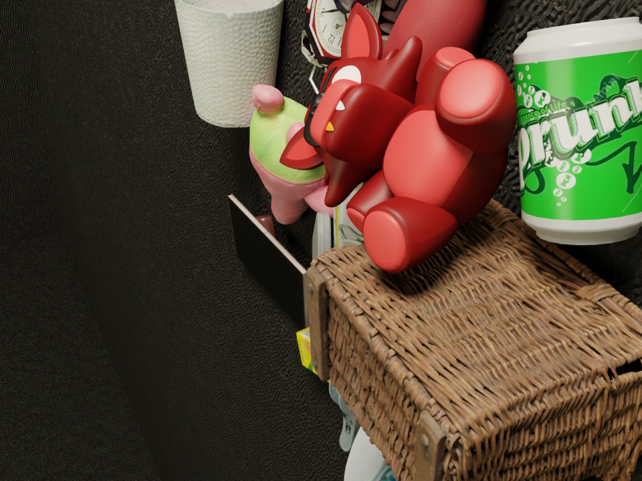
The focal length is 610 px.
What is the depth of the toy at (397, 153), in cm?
47.1
